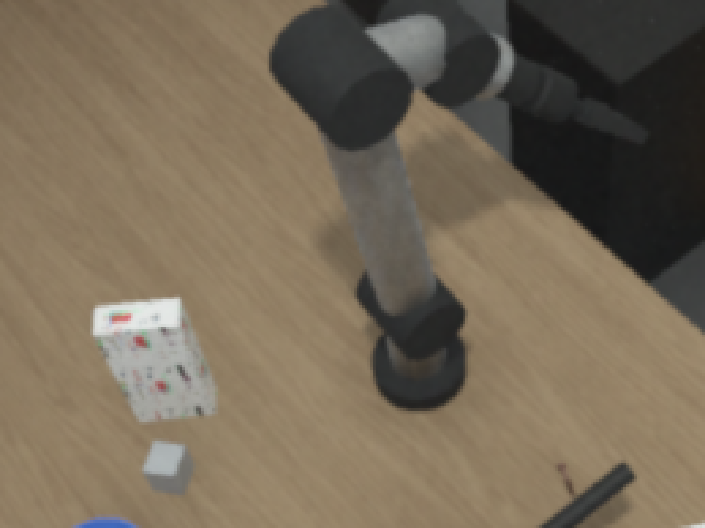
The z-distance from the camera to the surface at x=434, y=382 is 146 cm.
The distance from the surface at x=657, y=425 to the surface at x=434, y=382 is 25 cm.
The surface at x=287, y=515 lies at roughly 142 cm from the camera.
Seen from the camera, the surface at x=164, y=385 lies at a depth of 145 cm.
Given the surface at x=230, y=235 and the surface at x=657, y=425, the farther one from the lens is the surface at x=230, y=235.
